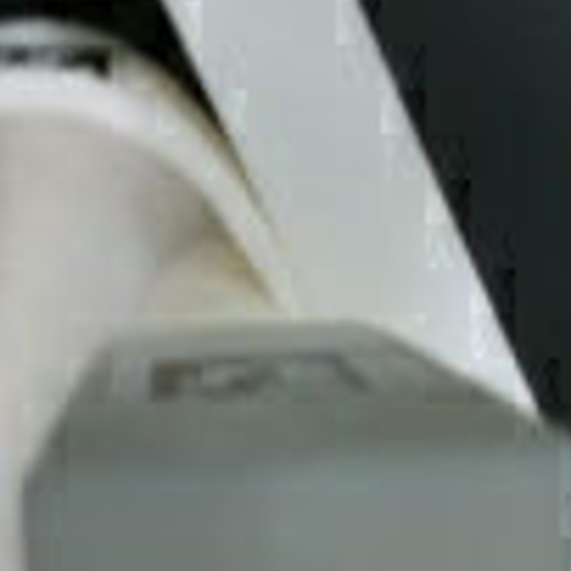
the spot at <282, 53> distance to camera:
0.12 m
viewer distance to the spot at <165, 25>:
0.15 m
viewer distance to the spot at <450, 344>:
0.13 m
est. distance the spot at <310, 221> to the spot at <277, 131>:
0.01 m
